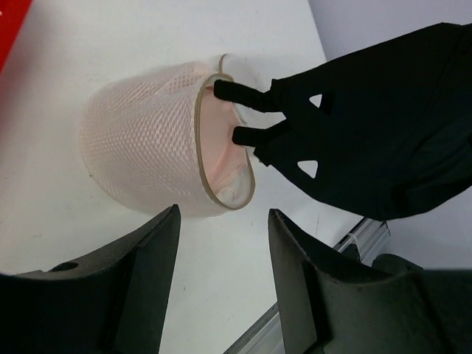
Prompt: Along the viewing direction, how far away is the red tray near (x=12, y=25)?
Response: 0.222 m

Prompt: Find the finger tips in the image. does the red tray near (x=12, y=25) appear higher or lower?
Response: higher

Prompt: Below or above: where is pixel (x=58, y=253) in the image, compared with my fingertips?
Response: below

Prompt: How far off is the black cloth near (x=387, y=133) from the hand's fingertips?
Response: 0.130 m

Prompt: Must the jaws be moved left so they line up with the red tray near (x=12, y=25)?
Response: yes

